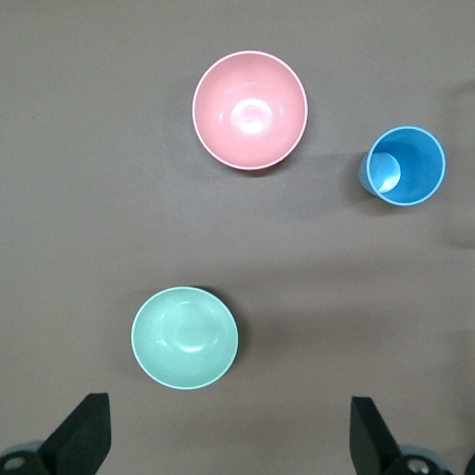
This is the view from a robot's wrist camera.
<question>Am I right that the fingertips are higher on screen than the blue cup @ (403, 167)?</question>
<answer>no</answer>
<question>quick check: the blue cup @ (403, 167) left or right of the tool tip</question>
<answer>right</answer>
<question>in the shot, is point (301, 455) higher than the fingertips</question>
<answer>no</answer>
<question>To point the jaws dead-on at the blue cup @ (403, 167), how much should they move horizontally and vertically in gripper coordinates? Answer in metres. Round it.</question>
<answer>0.20 m right, then 0.13 m up</answer>
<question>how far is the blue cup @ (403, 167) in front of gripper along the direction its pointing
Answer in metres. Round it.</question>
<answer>around 0.37 m</answer>
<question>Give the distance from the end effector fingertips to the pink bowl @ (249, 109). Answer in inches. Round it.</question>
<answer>around 17 in</answer>
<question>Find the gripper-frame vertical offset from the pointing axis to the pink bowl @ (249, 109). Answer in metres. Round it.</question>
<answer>0.20 m up</answer>
